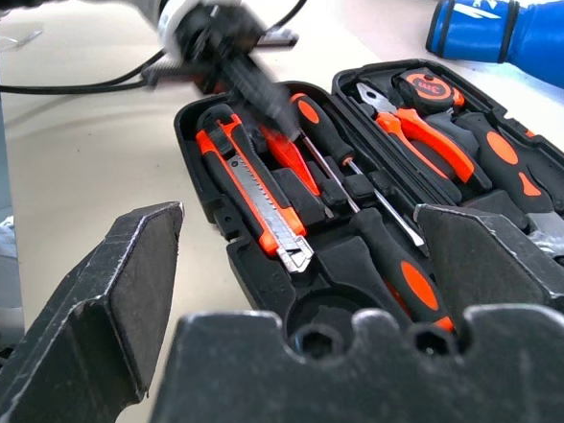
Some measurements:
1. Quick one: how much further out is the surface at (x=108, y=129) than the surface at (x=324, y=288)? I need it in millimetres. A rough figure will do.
~92 millimeters
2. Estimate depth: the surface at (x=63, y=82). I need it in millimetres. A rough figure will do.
~340 millimeters
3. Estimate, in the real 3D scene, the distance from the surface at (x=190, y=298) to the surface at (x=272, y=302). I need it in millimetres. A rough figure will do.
~50 millimeters
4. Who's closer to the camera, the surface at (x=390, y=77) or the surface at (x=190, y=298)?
the surface at (x=190, y=298)
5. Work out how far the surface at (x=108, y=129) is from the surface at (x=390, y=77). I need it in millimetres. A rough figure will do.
~258 millimeters
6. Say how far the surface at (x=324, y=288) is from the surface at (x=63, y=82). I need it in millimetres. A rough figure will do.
~304 millimeters
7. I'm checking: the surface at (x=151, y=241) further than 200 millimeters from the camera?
no
